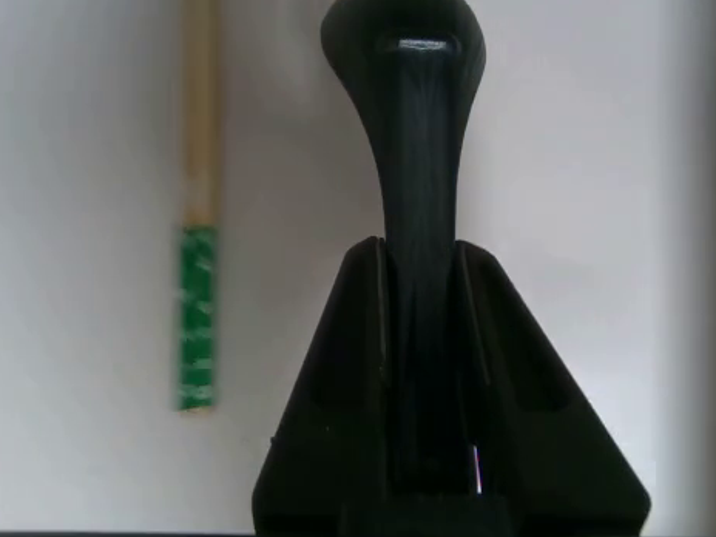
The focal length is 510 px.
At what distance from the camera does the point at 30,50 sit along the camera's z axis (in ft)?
0.642

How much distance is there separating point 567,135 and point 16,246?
222 millimetres

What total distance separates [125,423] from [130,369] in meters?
0.021

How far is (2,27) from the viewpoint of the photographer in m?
0.192

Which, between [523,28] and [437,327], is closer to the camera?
[437,327]

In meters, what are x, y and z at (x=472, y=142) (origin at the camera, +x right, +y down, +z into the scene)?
(0.047, -0.052, 0.205)

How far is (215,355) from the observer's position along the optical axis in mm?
201

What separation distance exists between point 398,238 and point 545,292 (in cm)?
11.9

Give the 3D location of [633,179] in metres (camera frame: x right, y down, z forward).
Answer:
(0.116, -0.038, 0.207)

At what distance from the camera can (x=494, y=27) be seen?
0.205m

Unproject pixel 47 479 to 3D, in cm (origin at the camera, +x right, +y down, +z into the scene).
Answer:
(-12.0, 8.1, 20.0)

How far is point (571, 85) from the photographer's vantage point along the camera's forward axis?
8.15 inches

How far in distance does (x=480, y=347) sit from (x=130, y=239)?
0.157m

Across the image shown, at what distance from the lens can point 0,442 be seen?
19.9 cm

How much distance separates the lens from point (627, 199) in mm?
207

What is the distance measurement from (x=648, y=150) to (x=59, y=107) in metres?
0.238

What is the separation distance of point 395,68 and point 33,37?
0.161m

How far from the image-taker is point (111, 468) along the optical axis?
0.659ft

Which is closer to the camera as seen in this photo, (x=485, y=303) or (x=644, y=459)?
(x=485, y=303)

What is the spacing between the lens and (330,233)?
20.3 centimetres
